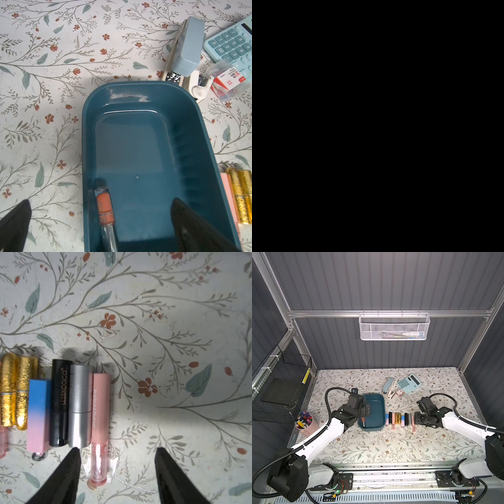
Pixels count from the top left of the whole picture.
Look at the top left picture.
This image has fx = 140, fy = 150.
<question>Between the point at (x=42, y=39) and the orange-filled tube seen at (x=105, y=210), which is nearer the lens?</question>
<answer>the orange-filled tube seen at (x=105, y=210)</answer>
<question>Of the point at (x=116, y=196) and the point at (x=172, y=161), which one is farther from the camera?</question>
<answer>the point at (x=172, y=161)</answer>
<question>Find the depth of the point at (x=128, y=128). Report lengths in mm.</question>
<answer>roughly 252 mm</answer>
